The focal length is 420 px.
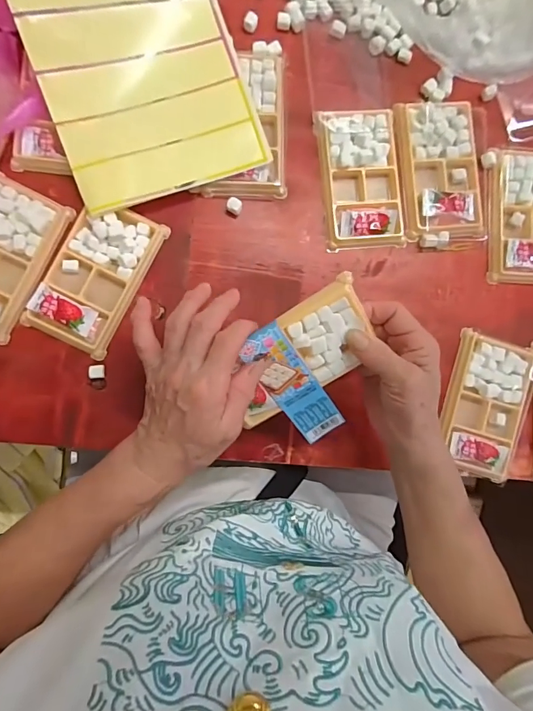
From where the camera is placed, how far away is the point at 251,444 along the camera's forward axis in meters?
0.404

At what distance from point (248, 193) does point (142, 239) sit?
0.110m

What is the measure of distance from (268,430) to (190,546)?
0.155 m

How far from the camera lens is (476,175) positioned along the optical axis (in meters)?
0.428

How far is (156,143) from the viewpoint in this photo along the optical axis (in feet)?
1.282

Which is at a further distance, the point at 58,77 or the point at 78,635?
the point at 58,77

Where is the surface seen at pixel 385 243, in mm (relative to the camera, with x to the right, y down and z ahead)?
(120, -112, 422)

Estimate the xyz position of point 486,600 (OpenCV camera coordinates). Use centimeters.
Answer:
(17.7, 19.7, 33.8)

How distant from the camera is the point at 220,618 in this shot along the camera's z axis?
226 mm

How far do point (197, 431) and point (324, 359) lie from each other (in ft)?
0.374

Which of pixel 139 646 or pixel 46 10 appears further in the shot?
pixel 46 10

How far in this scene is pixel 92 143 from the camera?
15.02 inches

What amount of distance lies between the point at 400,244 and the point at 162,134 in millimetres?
251

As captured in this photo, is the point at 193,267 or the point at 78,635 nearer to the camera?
the point at 78,635

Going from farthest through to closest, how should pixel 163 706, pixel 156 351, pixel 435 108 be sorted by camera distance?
pixel 435 108 > pixel 156 351 > pixel 163 706

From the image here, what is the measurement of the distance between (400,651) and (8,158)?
486 millimetres

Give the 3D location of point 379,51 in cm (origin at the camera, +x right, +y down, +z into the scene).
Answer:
(11.4, -30.5, 42.2)

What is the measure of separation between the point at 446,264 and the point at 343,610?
33.8cm

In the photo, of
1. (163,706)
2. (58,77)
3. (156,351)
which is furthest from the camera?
(58,77)

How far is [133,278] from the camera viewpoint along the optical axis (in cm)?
39.0

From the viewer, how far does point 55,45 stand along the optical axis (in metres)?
0.361

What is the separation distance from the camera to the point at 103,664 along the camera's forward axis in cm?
19.3

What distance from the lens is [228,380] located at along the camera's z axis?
30.5cm
